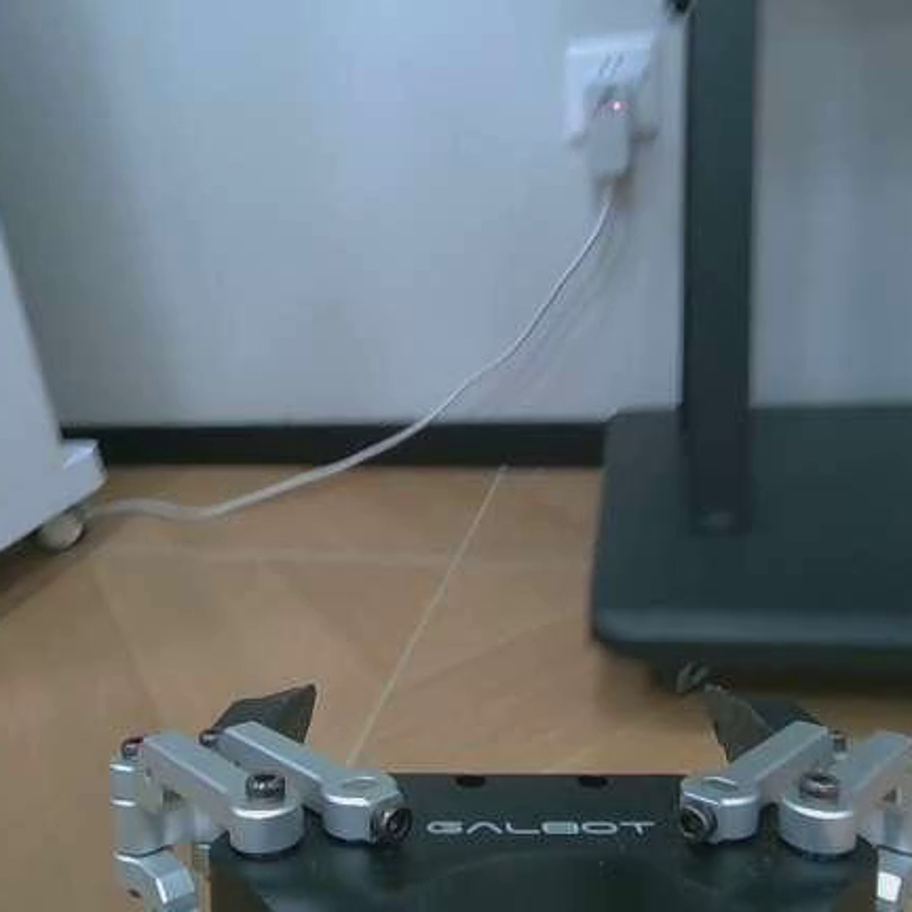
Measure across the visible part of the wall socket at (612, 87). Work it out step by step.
Actual span ≈ 8.8 cm
Edge pixels: (566, 87), (659, 87)
Span in the image = 659 - 566 = 93 px
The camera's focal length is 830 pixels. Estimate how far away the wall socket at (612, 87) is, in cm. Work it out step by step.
Distance from the camera = focal length · actual span / span in the image = 830 · 8.8 / 93 = 78.5 cm
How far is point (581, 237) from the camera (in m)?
0.856
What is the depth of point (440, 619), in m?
0.679
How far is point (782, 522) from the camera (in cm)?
59.0
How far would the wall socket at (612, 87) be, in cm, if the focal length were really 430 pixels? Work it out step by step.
Distance from the camera = focal length · actual span / span in the image = 430 · 8.8 / 93 = 40.7 cm
